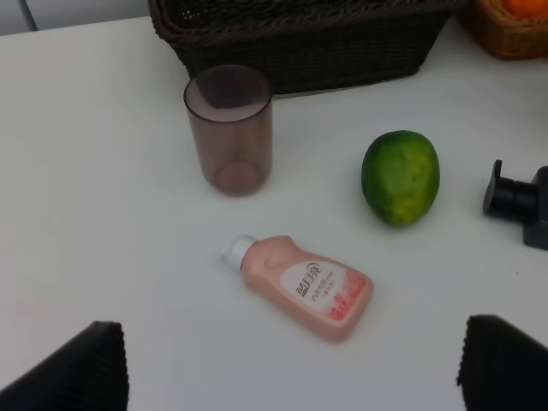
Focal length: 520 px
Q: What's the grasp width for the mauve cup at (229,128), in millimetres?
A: 63 millimetres
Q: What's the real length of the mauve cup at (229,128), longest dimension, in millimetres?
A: 111 millimetres
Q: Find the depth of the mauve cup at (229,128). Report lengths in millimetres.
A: 388 millimetres
